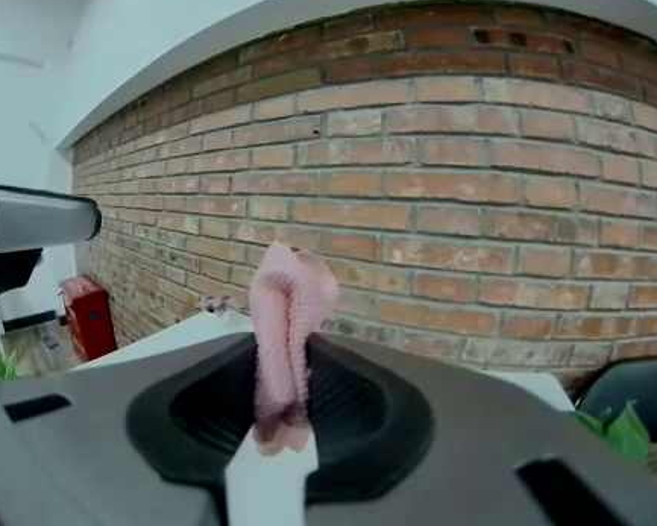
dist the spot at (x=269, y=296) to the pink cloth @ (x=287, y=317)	0.5 inches
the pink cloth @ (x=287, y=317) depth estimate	3.9 inches
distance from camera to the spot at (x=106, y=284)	34.8 inches
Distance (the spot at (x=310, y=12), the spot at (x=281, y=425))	22.4 inches
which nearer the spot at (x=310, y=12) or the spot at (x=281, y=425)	the spot at (x=281, y=425)
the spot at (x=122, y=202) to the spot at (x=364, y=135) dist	38.5 inches
